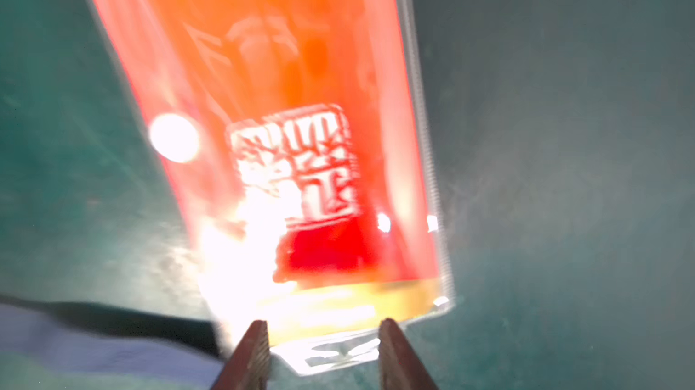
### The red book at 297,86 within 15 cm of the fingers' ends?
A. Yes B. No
A

